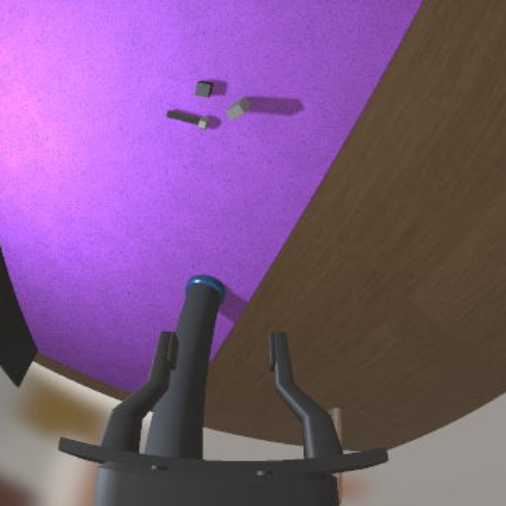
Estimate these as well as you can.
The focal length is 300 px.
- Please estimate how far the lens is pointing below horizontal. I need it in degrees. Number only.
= 50
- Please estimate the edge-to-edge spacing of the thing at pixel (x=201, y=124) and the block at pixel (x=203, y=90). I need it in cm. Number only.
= 3
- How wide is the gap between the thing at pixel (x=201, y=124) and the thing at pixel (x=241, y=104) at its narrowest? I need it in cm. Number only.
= 4
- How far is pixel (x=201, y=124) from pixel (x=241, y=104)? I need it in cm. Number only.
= 8
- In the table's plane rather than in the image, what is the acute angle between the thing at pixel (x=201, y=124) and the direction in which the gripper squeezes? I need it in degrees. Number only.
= 18
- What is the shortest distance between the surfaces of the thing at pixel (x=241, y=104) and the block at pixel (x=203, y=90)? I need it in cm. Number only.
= 3
